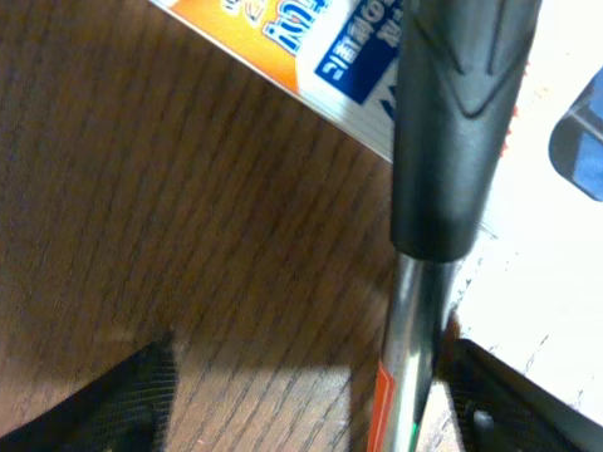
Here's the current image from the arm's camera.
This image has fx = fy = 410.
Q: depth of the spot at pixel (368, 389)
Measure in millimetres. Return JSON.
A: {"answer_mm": 100}
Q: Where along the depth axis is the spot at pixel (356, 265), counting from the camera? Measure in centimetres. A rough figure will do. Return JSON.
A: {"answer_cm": 9}
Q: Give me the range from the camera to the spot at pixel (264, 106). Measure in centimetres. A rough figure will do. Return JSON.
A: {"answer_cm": 8}
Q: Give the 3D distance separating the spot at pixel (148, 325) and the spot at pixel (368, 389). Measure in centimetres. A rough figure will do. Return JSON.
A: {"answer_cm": 6}
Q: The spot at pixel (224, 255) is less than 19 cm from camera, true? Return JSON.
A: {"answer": true}
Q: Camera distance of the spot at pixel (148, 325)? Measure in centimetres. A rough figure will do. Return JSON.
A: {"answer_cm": 10}
